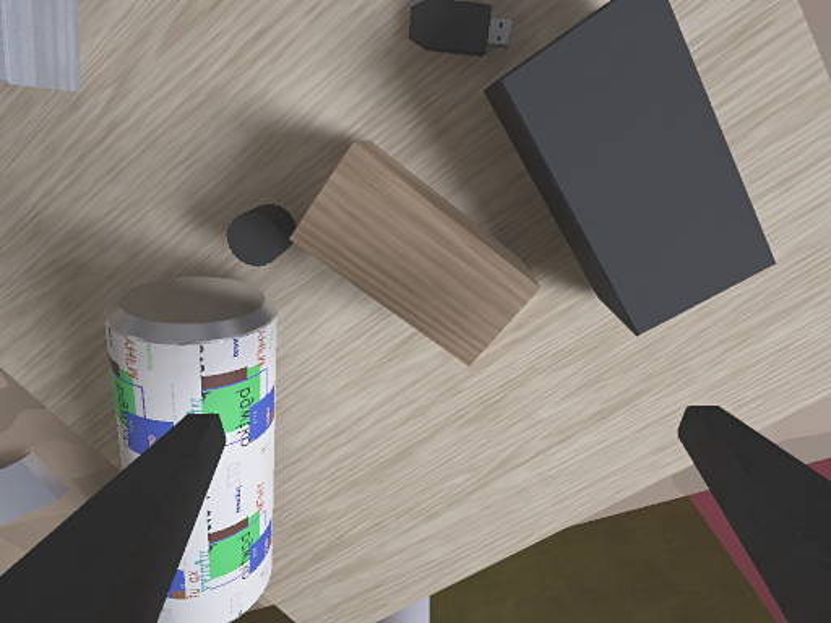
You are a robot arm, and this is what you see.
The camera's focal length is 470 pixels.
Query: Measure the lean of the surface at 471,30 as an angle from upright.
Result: About 90 degrees.
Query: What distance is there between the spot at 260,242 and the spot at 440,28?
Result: About 9 cm.
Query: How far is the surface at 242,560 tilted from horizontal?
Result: About 54 degrees.
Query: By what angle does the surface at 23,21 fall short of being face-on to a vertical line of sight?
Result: About 90 degrees.
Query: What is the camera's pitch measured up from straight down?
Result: About 21 degrees.
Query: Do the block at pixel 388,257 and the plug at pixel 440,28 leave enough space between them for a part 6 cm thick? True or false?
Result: False.
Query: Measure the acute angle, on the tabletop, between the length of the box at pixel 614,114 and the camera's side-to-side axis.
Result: About 57 degrees.
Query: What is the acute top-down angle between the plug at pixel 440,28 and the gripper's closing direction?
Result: About 6 degrees.
